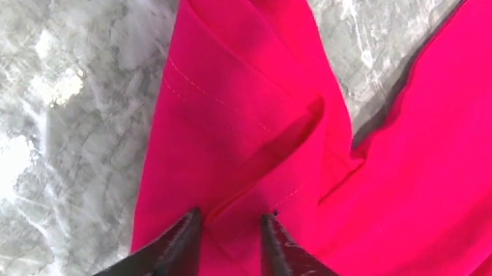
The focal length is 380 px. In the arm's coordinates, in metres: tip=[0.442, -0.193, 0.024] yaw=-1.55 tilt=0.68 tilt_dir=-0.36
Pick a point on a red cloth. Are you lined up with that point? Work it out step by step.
Red cloth: pixel (441, 207)
Going straight down, the gripper lands at: (228, 219)
Gap right in the image ≈ 0.109 m
Gap up in the image ≈ -0.006 m, ignoring height (the point only appears above the landing spot because of the viewpoint)
Image right, in the arm's axes = (cos(yaw), sin(yaw)) = (cos(-1.55), sin(-1.55)) = (0.021, -1.000)
Image up, in the arm's axes = (-sin(yaw), cos(yaw)) = (1.000, 0.021)
Move = gap right × image right + gap up × image up = 0.109 × (0.021, -1.000) + (-0.006) × (1.000, 0.021) = (-0.004, -0.109) m
Target = tip + move = (0.442, -0.193) + (-0.004, -0.109) = (0.438, -0.302) m
Length of the move = √((-0.004)² + (-0.109)²) = 0.109 m
Lined up (within 0.02 m)? 0.109 ≥ 0.02, so no
